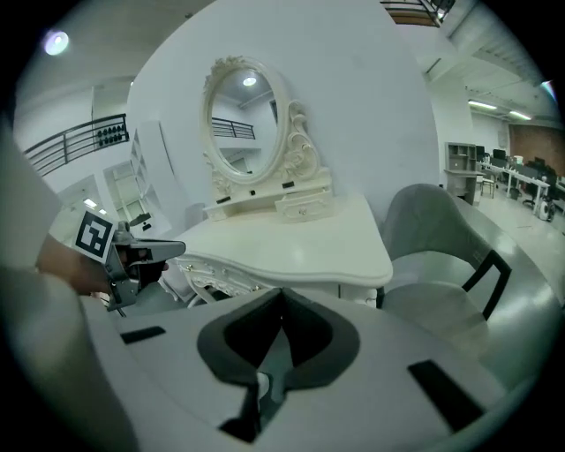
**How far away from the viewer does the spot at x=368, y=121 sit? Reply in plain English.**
I'd estimate 36.5 cm.

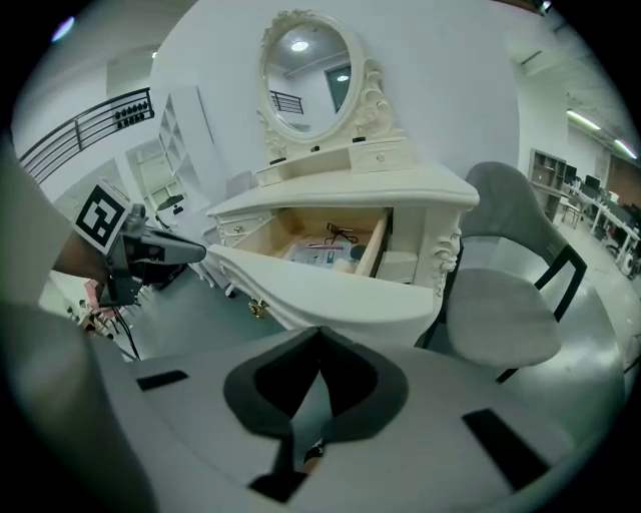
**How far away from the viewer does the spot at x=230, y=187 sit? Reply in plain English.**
I'd estimate 110.4 cm.

